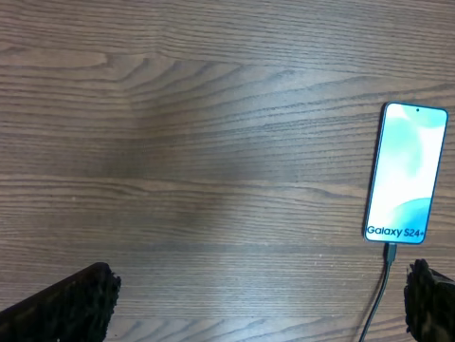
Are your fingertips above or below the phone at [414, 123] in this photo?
below

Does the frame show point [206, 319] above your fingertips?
no

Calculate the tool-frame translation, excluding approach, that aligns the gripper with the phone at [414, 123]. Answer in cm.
right: 16.4 cm, down: 2.9 cm

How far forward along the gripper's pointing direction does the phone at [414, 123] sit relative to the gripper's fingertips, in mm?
255 mm

